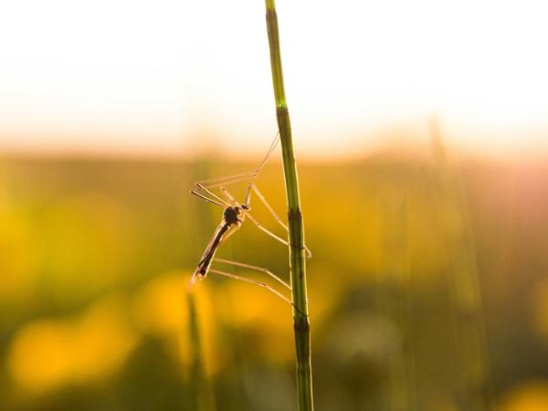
Operator: how far away is the crane fly at (236,222) from the camera in this shot
A) 40.6 cm
B) 20.1 cm
Robot: B
